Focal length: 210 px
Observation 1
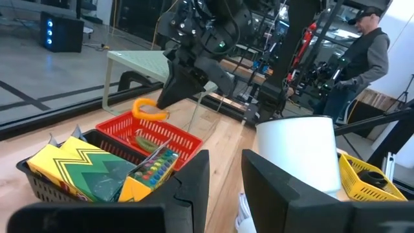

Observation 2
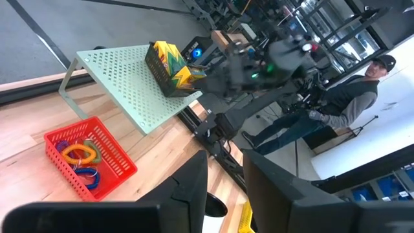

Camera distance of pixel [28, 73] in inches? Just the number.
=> 53
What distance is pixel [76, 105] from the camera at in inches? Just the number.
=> 20
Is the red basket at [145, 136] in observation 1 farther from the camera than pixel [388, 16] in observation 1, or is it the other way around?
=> pixel [388, 16] in observation 1
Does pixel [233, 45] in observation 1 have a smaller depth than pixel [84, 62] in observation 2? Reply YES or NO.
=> YES
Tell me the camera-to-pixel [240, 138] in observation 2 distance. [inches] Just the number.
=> 117
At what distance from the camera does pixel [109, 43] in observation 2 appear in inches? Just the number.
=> 82
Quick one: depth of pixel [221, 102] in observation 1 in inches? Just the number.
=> 28
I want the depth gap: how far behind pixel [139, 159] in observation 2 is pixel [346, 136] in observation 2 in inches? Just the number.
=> 162
